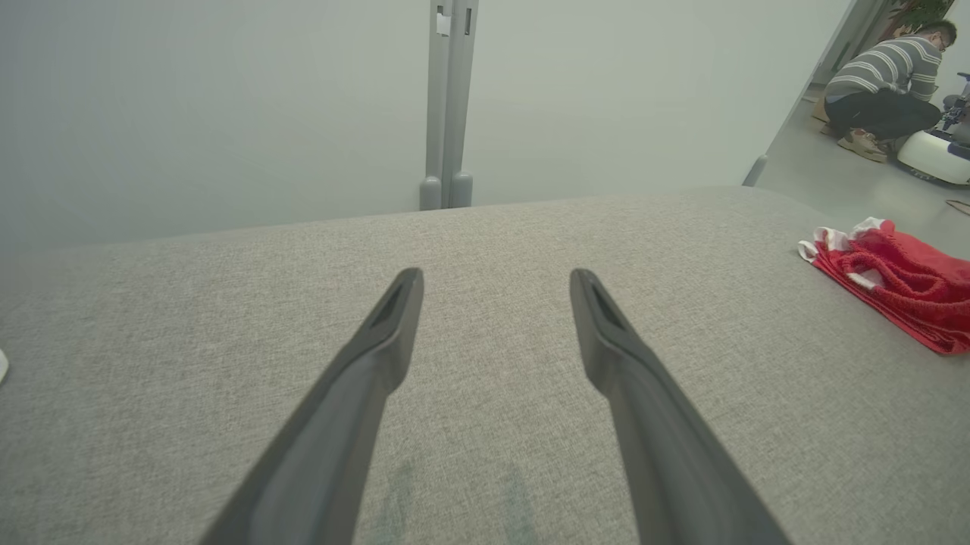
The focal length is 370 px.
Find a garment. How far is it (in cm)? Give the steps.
Pixel: (890, 114)
Endpoints: (880, 90), (886, 139)
Span in pixels = sqrt((886 - 880)**2 + (139 - 90)**2) = 49 px
Physical span ~ 25.9 cm
Depth = focal length * physical span / span in pixels = 370 * 25.9 / 49 = 195.6 cm
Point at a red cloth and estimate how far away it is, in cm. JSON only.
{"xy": [870, 248], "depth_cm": 32.1}
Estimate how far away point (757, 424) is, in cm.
18.9
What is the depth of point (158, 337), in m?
0.183
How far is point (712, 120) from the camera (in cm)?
83.4
